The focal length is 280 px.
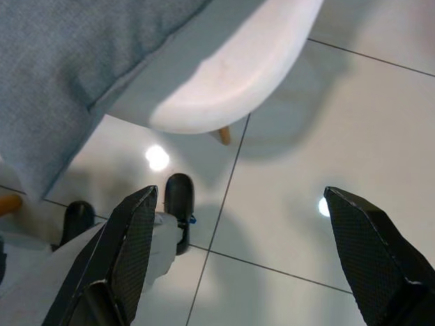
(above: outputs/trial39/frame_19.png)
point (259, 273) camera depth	67.1 cm
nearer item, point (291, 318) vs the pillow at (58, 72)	The pillow at (58, 72)
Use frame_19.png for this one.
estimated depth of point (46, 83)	18.8 cm
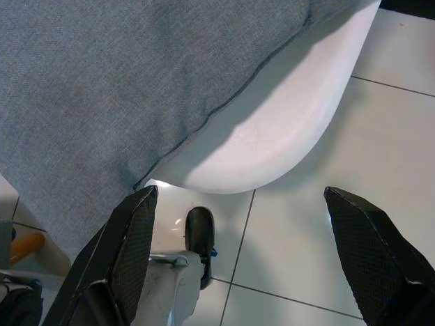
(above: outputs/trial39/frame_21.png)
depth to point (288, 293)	65.8 cm
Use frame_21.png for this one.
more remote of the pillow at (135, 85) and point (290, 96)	Point (290, 96)
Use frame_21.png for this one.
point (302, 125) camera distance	28.2 cm
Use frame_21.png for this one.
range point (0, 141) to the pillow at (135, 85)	10.4 cm
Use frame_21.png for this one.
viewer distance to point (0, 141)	19.8 cm
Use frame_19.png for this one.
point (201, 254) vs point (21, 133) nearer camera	Point (21, 133)
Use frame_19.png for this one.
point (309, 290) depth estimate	67.1 cm
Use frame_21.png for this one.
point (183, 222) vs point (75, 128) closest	Point (75, 128)
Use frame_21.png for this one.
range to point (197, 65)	20.0 cm
